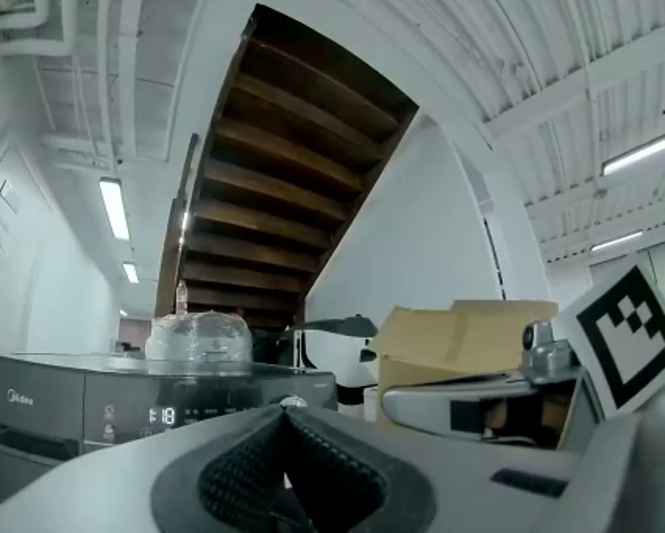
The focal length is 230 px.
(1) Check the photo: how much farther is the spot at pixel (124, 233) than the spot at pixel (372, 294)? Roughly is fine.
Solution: 0.3 metres
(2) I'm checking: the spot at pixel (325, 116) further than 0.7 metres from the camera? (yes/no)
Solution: Yes
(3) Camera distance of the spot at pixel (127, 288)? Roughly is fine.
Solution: 3.3 metres
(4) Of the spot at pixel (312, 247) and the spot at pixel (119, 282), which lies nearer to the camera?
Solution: The spot at pixel (312, 247)
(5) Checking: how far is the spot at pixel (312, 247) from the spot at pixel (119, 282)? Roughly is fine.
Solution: 3.8 metres
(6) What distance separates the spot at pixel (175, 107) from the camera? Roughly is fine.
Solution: 1.2 metres
